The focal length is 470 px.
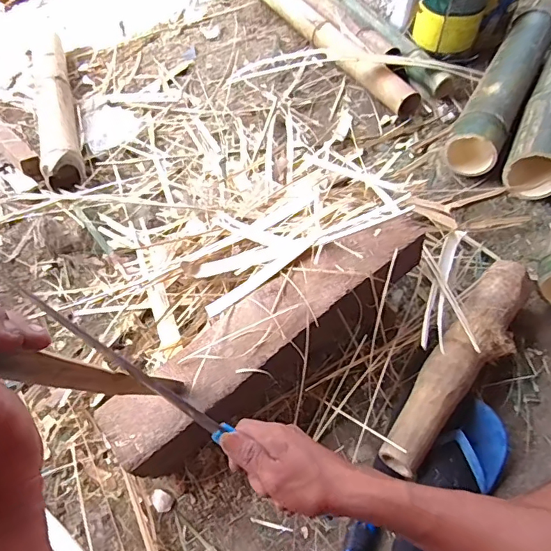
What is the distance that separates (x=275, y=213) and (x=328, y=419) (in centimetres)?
39.3

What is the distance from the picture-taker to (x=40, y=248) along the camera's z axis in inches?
40.02

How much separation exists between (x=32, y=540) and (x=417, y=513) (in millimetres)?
285

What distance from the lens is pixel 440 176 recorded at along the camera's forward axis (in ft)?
3.646

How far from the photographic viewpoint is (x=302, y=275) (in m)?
0.742

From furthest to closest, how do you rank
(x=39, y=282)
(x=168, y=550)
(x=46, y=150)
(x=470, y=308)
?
(x=46, y=150), (x=39, y=282), (x=470, y=308), (x=168, y=550)

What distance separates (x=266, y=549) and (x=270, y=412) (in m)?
0.205

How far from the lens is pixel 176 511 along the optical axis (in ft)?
2.375

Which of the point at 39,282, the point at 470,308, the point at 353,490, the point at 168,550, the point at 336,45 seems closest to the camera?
the point at 353,490

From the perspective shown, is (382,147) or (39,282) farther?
(382,147)

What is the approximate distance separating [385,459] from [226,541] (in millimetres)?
274

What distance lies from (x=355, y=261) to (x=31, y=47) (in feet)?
4.407

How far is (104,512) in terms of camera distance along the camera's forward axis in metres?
0.725

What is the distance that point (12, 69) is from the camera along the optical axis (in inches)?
56.91

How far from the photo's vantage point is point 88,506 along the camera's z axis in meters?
0.729

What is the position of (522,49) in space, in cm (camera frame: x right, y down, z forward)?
(63.9, -58.4, 126.3)

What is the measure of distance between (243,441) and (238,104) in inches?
42.96

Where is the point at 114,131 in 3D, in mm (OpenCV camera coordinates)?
(-409, -364, 1199)

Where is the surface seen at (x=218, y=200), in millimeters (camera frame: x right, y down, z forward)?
(-118, -153, 971)

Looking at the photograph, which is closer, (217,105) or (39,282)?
(39,282)

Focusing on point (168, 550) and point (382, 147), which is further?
point (382, 147)

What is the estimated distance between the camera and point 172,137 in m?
1.217

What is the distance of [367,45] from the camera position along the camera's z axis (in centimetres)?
133.6
